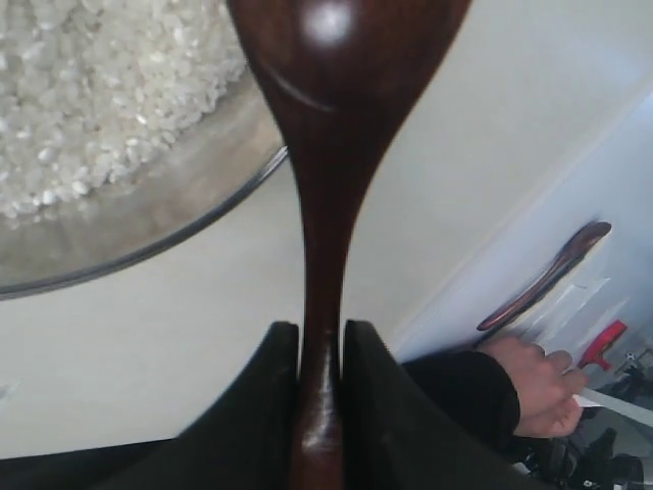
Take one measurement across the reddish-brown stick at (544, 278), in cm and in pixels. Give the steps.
Actual span ~ 17.1 cm
Endpoints: (490, 331), (604, 222)
Span in the image = sqrt((604 - 490)**2 + (331 - 222)**2) = 158 px
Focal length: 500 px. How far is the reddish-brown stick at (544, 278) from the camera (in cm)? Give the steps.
Depth = focal length * actual span / span in the image = 500 * 17.1 / 158 = 54.1 cm
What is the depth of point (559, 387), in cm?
52.6
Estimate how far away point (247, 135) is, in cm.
13.6
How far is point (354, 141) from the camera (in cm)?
8.1
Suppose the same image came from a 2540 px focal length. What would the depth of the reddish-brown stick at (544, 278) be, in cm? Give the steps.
Depth = focal length * actual span / span in the image = 2540 * 17.1 / 158 = 274.9 cm
